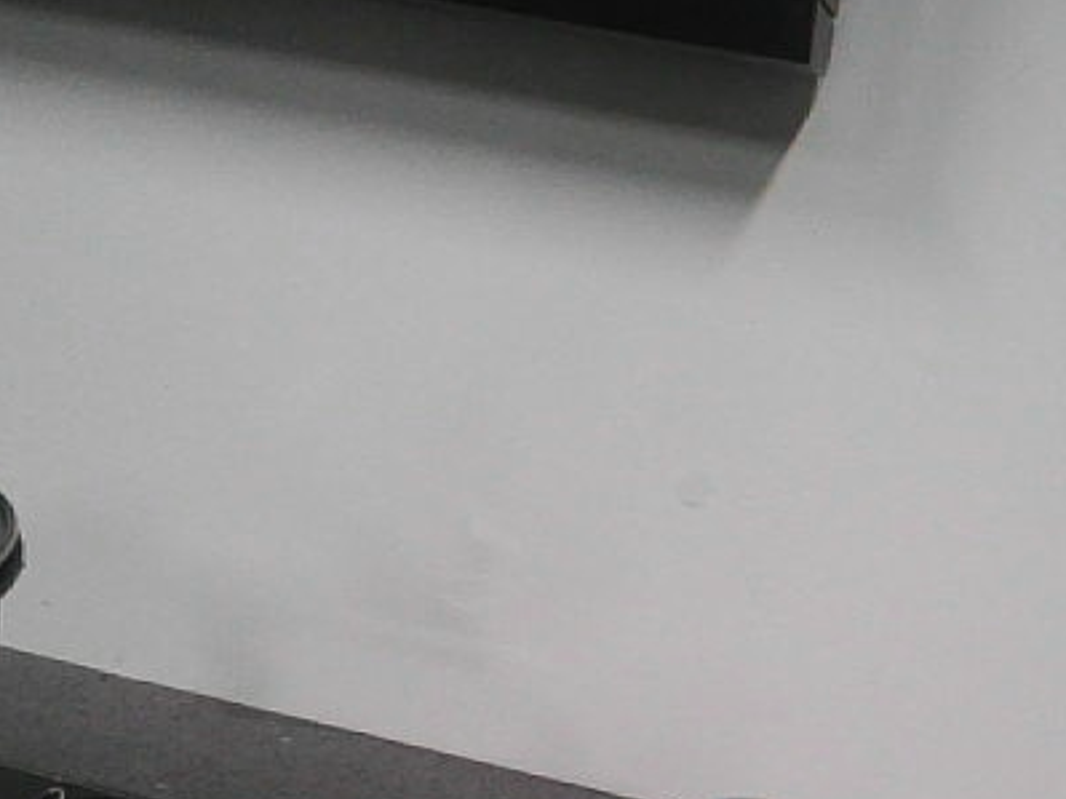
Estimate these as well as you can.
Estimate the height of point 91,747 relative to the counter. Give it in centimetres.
0.0 cm

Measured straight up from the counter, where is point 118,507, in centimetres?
7.9 cm

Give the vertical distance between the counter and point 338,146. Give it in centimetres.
25.0 cm

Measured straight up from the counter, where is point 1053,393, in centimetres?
20.4 cm

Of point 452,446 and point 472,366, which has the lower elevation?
point 452,446

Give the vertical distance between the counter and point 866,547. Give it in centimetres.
12.7 cm

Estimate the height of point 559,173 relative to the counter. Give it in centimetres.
25.5 cm

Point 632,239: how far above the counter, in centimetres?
23.4 cm

